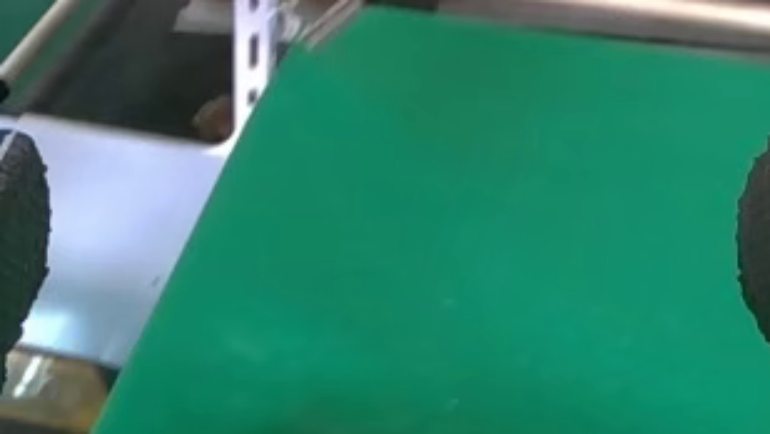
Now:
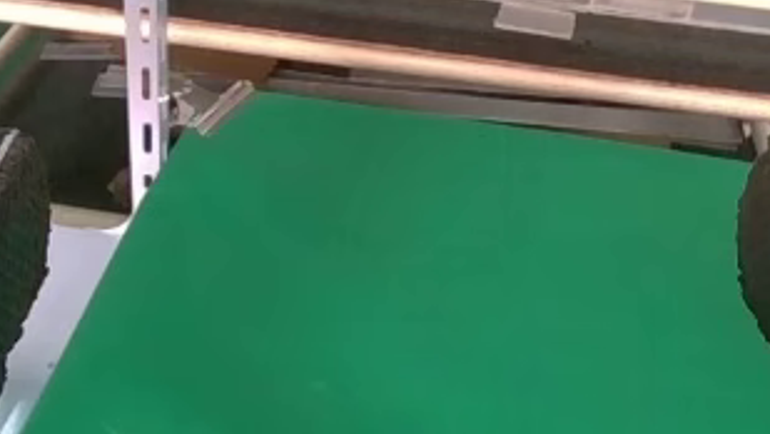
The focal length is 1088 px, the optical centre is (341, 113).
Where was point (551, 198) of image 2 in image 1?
[678, 119]
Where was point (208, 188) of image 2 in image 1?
[318, 103]
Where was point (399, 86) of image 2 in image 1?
[505, 10]
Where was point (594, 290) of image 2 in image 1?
[729, 213]
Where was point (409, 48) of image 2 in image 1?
out of view
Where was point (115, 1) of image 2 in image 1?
out of view
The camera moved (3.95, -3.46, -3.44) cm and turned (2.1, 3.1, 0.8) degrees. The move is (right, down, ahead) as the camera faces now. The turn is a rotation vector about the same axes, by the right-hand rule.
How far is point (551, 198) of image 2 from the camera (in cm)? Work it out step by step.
Match in image 1: (678, 119)
Lens distortion: small
Without the rotation = (678, 119) rotated by (-2.1, -3.1, -0.8) degrees = (615, 154)
Parallax in x = 615 - 551 = 64 px
Pixels from centre = 615 - 341 = 274 px
Depth = (focal length * move right - pixels from centre * move ahead) / parallax = (1088 * 3.95 - 274 * (-3.44)) / 64 = (4297.6 - (-942.56)) / 64 = 5240.16 / 64 = 81.9 cm
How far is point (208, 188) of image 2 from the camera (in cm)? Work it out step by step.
Match in image 1: (318, 103)
Lens distortion: small
Without the rotation = (318, 103) rotated by (-2.1, -3.1, -0.8) degrees = (259, 144)
Parallax in x = 259 - 208 = 51 px
Pixels from centre = 259 - 341 = -82 px
Depth = (focal length * move right - pixels from centre * move ahead) / parallax = (1088 * 3.95 - (-82) * (-3.44)) / 51 = (4297.6 - 282.08) / 51 = 4015.52 / 51 = 78.7 cm
